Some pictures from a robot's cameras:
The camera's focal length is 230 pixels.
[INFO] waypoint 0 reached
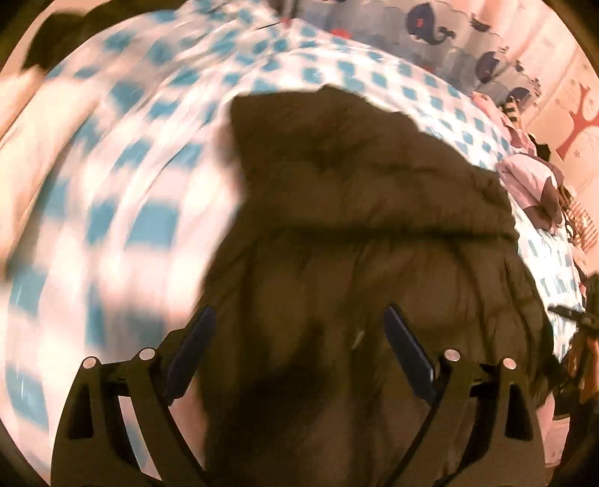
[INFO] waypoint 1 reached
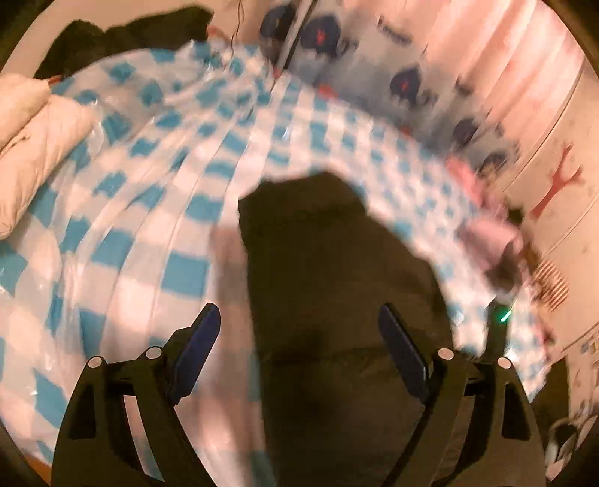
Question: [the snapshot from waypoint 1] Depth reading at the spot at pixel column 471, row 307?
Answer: I'd estimate 46.4 cm.

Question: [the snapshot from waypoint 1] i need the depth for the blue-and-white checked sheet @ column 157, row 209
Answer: The camera is 28.3 cm from the blue-and-white checked sheet @ column 157, row 209.

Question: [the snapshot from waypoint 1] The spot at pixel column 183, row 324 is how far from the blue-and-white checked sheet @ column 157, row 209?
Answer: Straight line: 16.7 cm.

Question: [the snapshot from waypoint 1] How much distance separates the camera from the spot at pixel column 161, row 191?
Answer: 30.5 cm.

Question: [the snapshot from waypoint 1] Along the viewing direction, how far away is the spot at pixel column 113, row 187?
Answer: Maybe 25.8 cm.

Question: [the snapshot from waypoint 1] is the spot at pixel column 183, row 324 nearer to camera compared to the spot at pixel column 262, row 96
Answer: Yes.

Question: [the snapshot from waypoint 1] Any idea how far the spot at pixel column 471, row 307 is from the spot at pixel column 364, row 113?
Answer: ~98.6 cm

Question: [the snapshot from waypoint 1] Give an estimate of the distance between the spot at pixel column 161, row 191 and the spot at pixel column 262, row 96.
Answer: Straight line: 50.0 cm.

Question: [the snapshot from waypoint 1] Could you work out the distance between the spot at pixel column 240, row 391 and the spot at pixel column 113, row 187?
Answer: Roughly 32.6 cm in a straight line.

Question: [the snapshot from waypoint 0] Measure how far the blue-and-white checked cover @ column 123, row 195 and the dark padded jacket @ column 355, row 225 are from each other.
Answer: Estimated: 24.3 cm.

